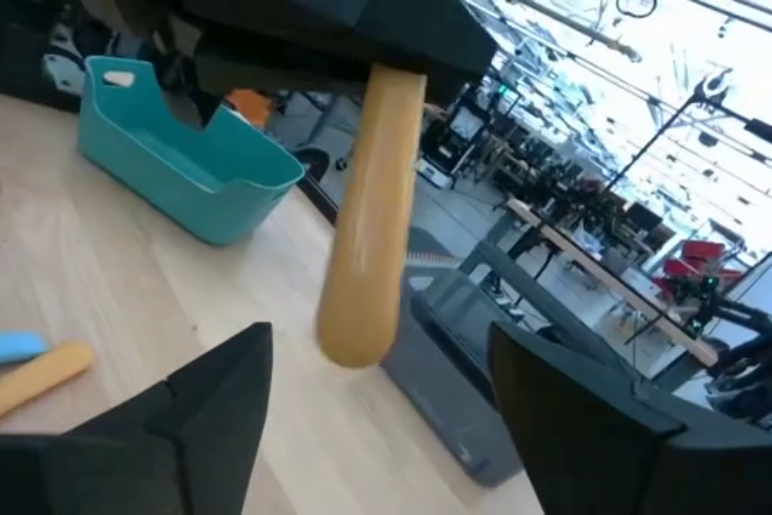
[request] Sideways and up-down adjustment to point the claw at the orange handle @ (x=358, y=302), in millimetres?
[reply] 6 millimeters left and 19 millimeters up
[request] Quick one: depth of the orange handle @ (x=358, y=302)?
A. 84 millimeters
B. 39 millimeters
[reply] A
